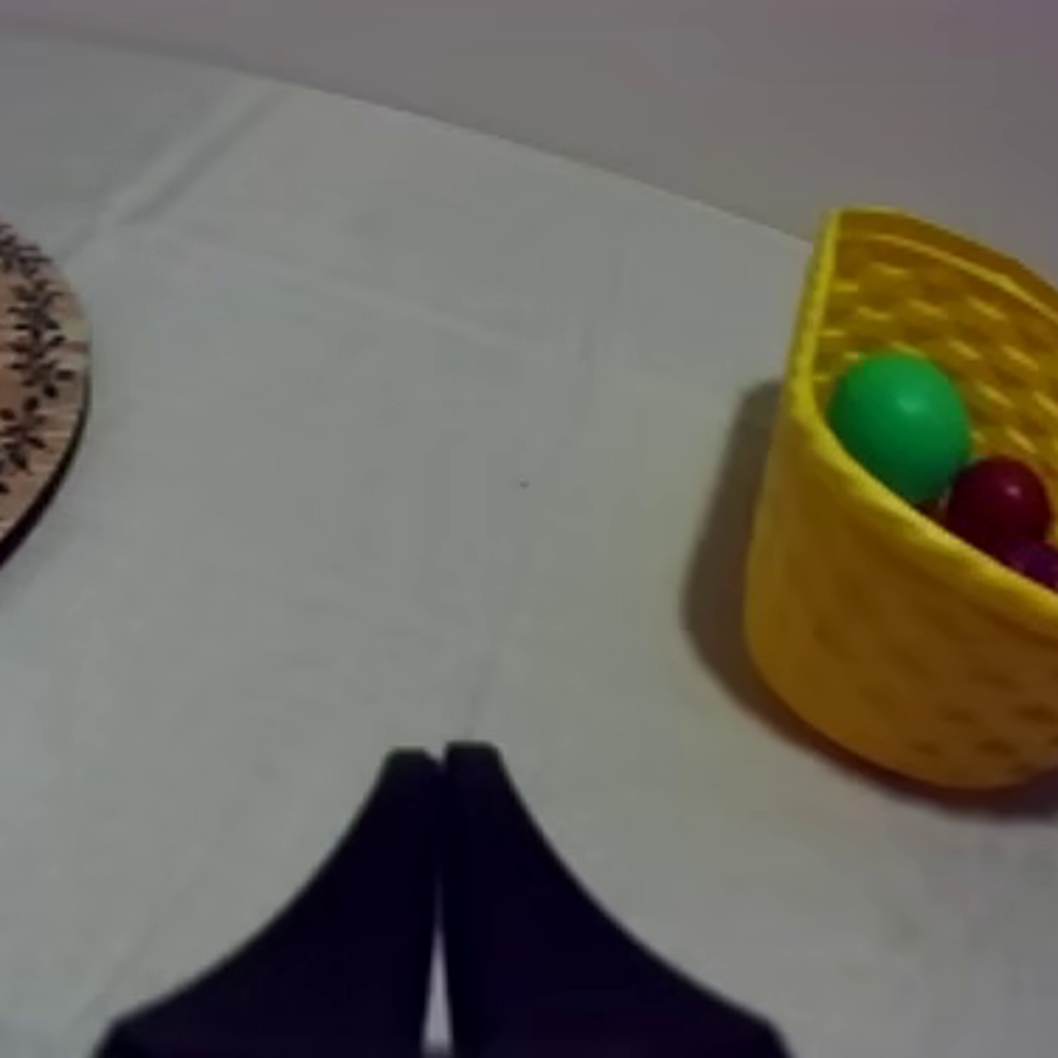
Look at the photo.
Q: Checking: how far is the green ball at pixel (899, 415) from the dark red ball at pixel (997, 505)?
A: 0.055 m.
